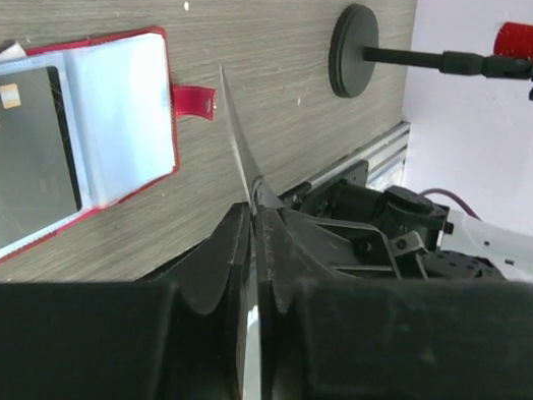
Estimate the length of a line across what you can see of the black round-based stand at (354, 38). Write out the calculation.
True span ≈ 10.4 cm
Opposite edges: (345, 97), (360, 5)
Apparent span = √((360 − 345)² + (97 − 5)²) = 93 px
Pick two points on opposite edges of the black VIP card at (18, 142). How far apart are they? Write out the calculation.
True span ≈ 8.4 cm
Opposite edges: (0, 76), (42, 228)
Apparent span = √((42 − 0)² + (228 − 76)²) = 158 px
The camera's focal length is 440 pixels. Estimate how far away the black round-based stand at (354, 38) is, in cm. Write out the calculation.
Depth = focal length × true span / apparent span = 440 × 10.4 / 93 = 49.2 cm
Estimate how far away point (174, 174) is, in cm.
33.1
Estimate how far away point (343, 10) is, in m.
0.493
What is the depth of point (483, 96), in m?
0.719
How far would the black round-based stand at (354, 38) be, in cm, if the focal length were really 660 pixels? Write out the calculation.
Depth = focal length × true span / apparent span = 660 × 10.4 / 93 = 73.8 cm
